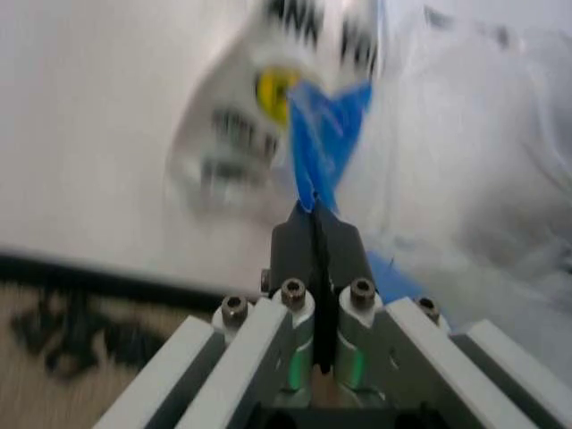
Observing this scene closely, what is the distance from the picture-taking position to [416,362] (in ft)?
0.218

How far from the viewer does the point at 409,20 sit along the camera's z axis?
439mm

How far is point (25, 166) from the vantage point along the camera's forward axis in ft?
1.217

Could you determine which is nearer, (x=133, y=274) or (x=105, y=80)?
(x=105, y=80)

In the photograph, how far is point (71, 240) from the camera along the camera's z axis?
1.387 ft

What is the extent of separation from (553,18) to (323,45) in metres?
0.433

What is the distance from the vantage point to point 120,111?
1.236 feet

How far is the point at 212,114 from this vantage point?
39.3 cm

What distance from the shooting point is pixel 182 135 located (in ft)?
1.269

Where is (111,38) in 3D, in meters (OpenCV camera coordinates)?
(-0.208, -0.160, 0.345)

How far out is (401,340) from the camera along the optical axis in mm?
70

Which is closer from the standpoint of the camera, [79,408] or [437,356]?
[437,356]

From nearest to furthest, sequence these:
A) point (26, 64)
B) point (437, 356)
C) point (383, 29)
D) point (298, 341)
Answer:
point (437, 356) < point (298, 341) < point (26, 64) < point (383, 29)

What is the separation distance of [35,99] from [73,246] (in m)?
0.160

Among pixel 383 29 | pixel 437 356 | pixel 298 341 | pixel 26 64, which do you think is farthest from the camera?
pixel 383 29

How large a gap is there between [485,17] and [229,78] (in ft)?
1.379

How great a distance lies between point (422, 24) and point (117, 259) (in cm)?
54.7

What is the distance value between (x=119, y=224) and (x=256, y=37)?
28.6 cm

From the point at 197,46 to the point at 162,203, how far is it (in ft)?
0.577

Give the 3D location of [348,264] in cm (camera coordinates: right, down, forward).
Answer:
(2.2, 1.2, 10.0)

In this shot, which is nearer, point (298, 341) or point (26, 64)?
point (298, 341)

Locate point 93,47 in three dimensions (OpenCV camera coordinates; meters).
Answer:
(-0.228, -0.151, 0.343)

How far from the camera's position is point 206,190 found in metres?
0.431
